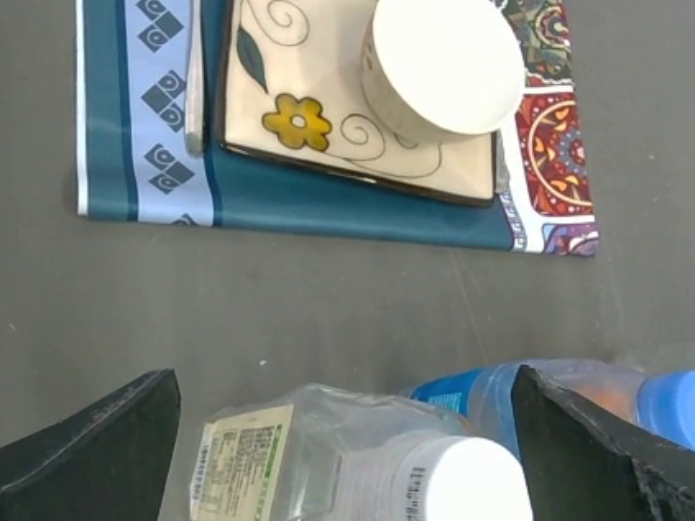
(1) In a horizontally flipped copy of this image, which side of the bottle seen at 360,498 would the blue cap seen at 685,408 be on, left or right?
Solution: left
(2) As the camera sees it, on which side, left or right, is the blue cap seen at 685,408 free to be touched without a sideways swipe also catching the bottle seen at 360,498?
Solution: right
(3) Zoomed in at the bottom of this image and scrolling up, which of the blue cap seen at 685,408 or the bottle seen at 360,498 comes into view first?
Solution: the bottle
